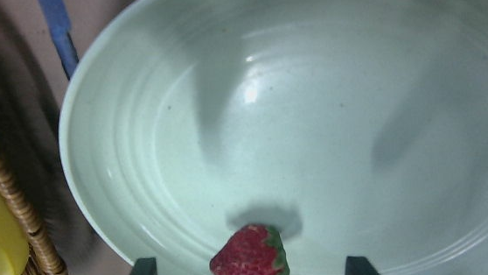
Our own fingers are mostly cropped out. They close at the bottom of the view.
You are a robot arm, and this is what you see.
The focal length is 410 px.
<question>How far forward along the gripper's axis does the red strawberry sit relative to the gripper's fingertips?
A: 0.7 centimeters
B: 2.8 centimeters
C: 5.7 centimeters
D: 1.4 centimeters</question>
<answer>B</answer>
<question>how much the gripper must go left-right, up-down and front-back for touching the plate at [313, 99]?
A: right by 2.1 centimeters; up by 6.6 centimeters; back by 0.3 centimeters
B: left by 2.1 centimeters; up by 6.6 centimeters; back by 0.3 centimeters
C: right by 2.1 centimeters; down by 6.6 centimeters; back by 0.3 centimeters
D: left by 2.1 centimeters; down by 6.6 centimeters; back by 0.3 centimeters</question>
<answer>A</answer>
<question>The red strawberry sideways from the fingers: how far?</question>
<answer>Right by 0.2 centimeters</answer>
